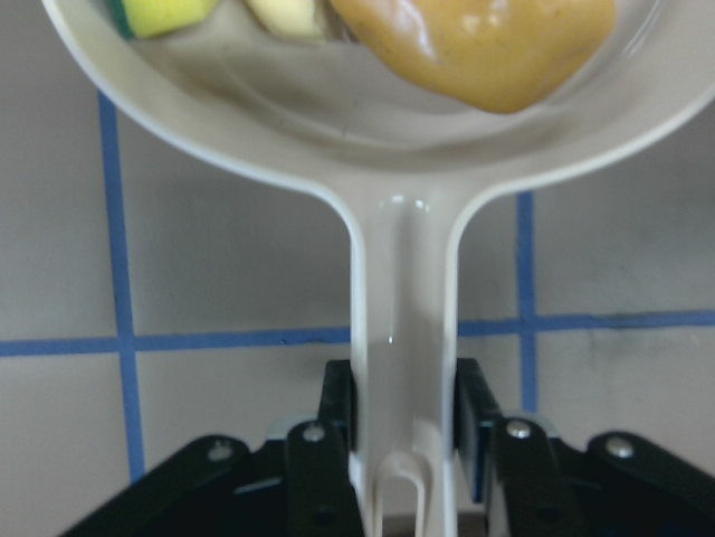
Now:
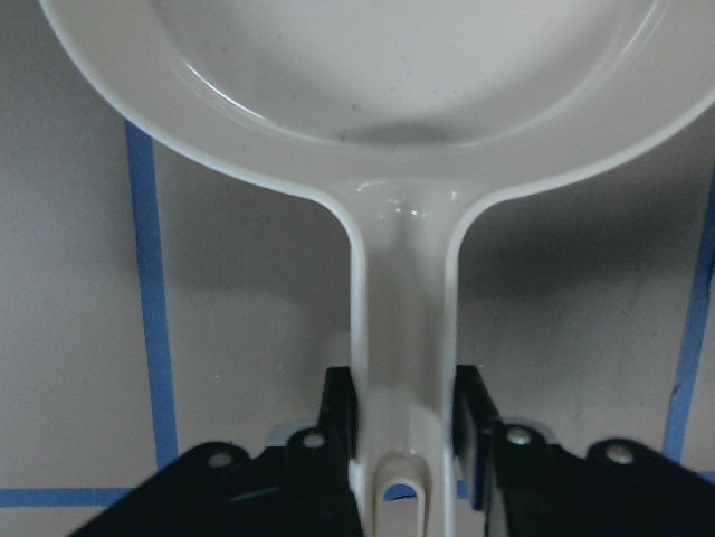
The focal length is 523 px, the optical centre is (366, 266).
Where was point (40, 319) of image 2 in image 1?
[35, 206]
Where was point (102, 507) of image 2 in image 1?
[73, 358]
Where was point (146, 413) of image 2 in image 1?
[108, 277]
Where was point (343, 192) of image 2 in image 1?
moved
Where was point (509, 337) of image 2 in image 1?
hidden
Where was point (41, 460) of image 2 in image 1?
[30, 319]
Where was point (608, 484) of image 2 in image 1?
on the gripper
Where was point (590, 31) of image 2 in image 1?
out of view
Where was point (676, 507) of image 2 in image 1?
on the gripper
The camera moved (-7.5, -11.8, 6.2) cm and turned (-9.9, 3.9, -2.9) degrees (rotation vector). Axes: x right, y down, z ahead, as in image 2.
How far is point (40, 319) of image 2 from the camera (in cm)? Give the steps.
Match in image 1: (35, 206)
Lens distortion: small
With the camera's turn undone = (35, 206) rotated by (9.9, -3.9, 2.9) degrees = (-26, 87)
Disparity in y = 87 - 319 = -232 px
Pixels from centre = 87 - 266 = -179 px
Depth = (focal length · move down - pixels from centre · move ahead) / disparity = (523 · (-11.8) - (-179) · 6.2) / (-232) = (-6171.4 - (-1109.8)) / (-232) = -5061.6 / (-232) = 21.8 cm
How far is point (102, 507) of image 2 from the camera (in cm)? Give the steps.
Match in image 1: (73, 358)
Lens distortion: small
With the camera's turn undone = (73, 358) rotated by (9.9, -3.9, 2.9) degrees = (26, 252)
Disparity in y = 252 - 507 = -255 px
Pixels from centre = 252 - 266 = -14 px
Depth = (focal length · move down - pixels from centre · move ahead) / disparity = (523 · (-11.8) - (-14) · 6.2) / (-255) = (-6171.4 - (-86.8)) / (-255) = -6084.6 / (-255) = 23.9 cm
